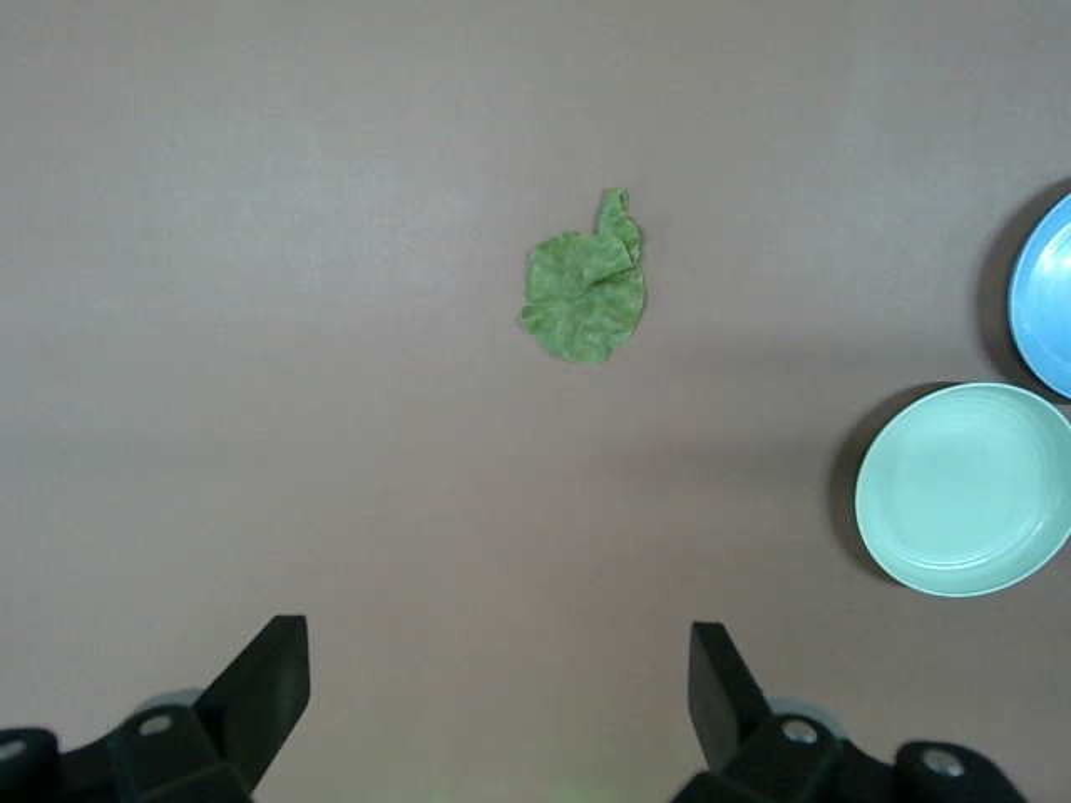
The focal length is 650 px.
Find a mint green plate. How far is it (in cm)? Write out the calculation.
Pixel: (966, 491)
Edge pixels: (962, 385), (962, 596)
Span in the image = 596 - 385 = 211 px
Real span ≈ 19.5 cm
Depth = focal length · real span / span in the image = 650 · 19.5 / 211 = 60.1 cm
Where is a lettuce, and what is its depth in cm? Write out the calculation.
Pixel: (584, 295)
Edge pixels: (525, 266), (645, 282)
Span in the image = √((645 - 525)² + (282 - 266)²) = 121 px
Real span ≈ 10.5 cm
Depth = focal length · real span / span in the image = 650 · 10.5 / 121 = 56.4 cm
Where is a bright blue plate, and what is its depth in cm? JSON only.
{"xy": [1046, 300], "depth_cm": 55.3}
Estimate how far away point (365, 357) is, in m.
0.589
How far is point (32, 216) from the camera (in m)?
0.574
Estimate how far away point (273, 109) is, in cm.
55.0
